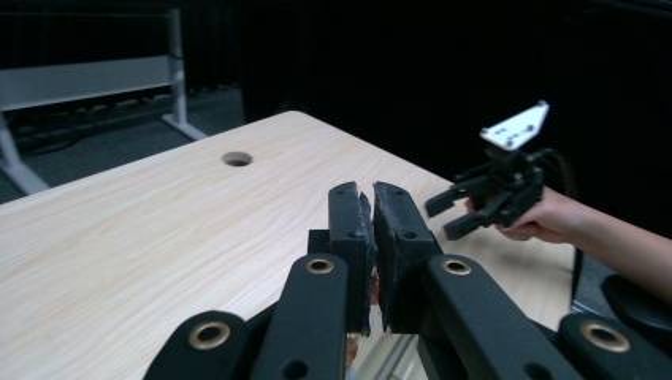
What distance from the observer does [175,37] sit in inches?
64.65

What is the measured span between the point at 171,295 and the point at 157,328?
3.7 centimetres

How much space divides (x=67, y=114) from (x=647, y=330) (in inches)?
91.53

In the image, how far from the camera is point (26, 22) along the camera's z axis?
1.398m

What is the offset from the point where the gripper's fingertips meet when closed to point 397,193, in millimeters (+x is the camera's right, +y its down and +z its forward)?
(8, -6, -15)

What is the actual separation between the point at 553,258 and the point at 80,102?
7.211 ft

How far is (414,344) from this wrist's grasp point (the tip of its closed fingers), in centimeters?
28.9

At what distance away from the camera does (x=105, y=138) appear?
67.01 inches

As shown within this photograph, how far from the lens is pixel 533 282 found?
462 millimetres

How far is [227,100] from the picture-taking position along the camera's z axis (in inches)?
91.80

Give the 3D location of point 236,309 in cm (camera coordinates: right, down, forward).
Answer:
(-10.0, 12.0, 34.5)

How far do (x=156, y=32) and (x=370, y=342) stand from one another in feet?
6.573

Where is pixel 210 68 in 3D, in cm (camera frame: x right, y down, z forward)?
(-85.8, -82.6, 233.1)

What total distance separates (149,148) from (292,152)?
1.386 metres

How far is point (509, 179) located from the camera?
16.08 inches

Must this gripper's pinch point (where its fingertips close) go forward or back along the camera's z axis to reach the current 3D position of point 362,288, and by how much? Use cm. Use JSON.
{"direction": "back", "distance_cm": 3.4}

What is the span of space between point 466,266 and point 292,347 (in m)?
0.040

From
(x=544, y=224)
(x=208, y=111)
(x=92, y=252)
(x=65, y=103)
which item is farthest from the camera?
(x=208, y=111)

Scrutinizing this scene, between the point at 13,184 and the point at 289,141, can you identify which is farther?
the point at 13,184

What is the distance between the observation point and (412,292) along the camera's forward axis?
0.079 metres

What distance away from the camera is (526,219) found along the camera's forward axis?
40.9 centimetres

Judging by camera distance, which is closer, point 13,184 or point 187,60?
point 13,184

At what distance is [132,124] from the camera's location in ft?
6.085

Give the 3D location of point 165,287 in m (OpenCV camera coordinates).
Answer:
(-0.174, 0.099, 0.350)

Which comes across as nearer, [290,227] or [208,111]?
[290,227]

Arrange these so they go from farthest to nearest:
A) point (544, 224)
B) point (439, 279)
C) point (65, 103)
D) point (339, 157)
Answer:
1. point (65, 103)
2. point (339, 157)
3. point (544, 224)
4. point (439, 279)

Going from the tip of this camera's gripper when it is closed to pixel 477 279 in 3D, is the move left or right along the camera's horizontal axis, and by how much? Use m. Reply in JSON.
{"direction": "right", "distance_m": 0.018}
